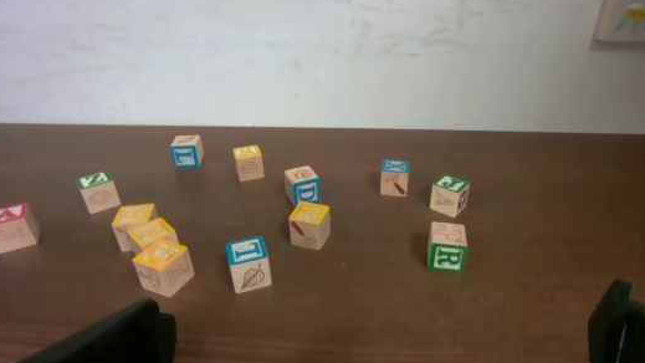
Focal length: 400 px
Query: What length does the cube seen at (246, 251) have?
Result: 40 mm
